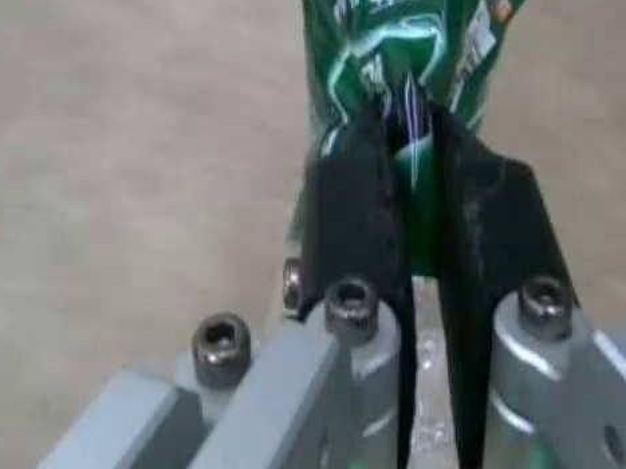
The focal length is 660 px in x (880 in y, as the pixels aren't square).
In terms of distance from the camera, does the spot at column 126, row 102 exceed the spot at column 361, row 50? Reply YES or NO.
YES
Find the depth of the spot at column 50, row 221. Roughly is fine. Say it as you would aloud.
forty-four centimetres
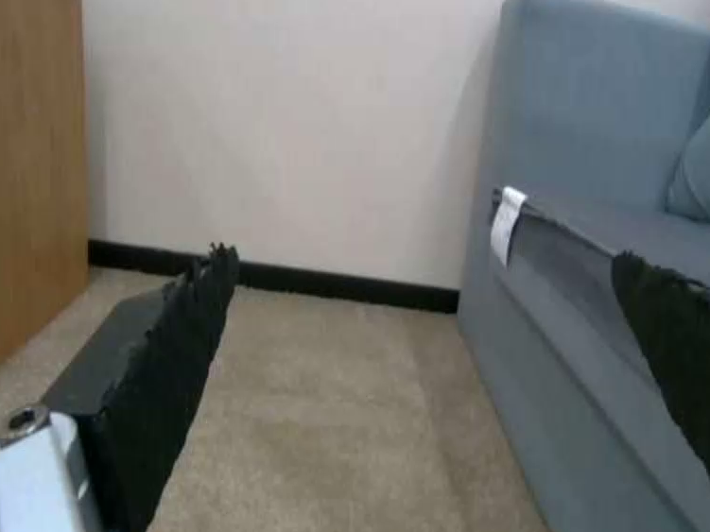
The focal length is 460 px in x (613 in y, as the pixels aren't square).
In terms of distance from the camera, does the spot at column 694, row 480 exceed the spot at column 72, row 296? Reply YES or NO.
NO
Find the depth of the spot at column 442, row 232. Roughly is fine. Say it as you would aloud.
one hundred eleven centimetres
